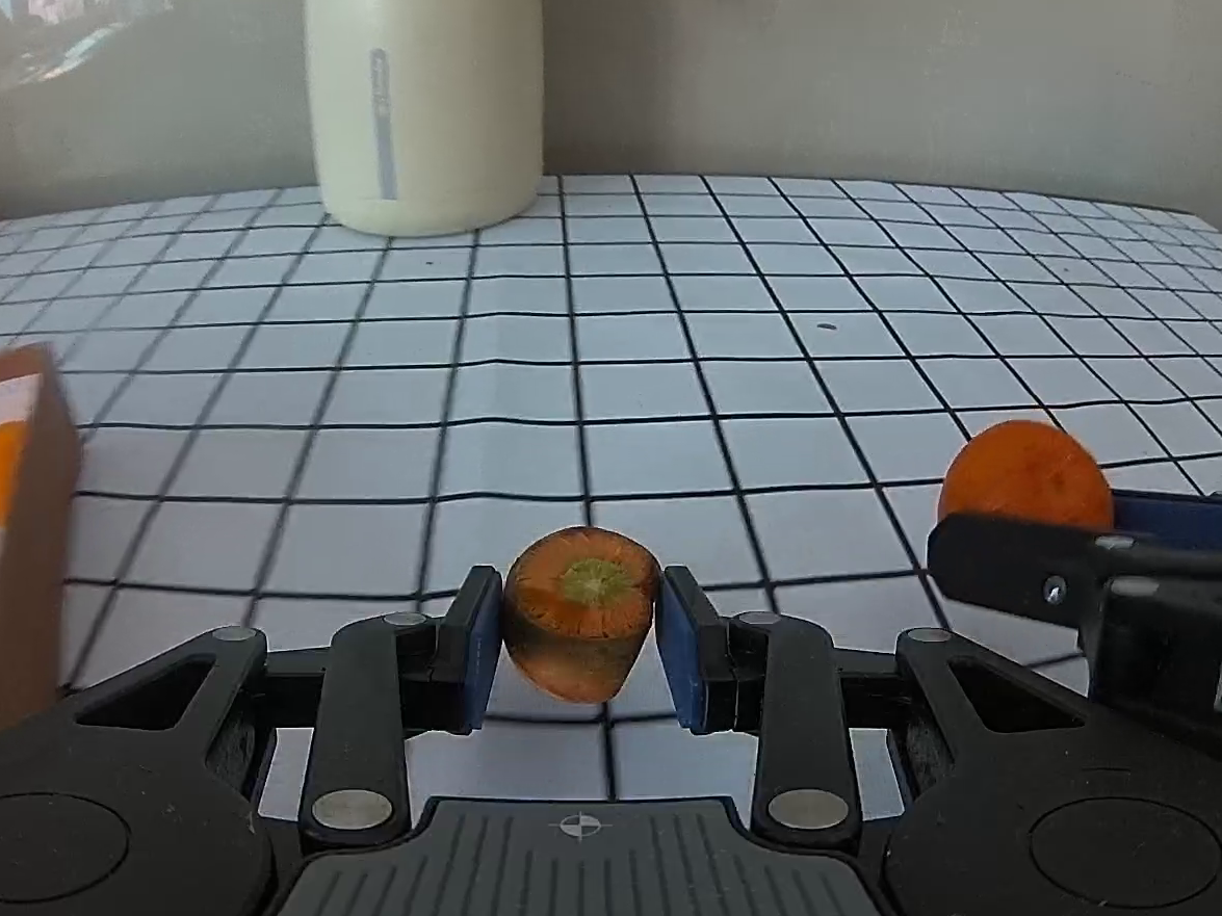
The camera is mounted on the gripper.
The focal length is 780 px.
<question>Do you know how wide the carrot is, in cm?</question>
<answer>2.7 centimetres</answer>
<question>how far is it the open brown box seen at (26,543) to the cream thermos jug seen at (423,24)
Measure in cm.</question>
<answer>29.6 centimetres</answer>
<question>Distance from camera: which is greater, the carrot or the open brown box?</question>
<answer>The open brown box</answer>
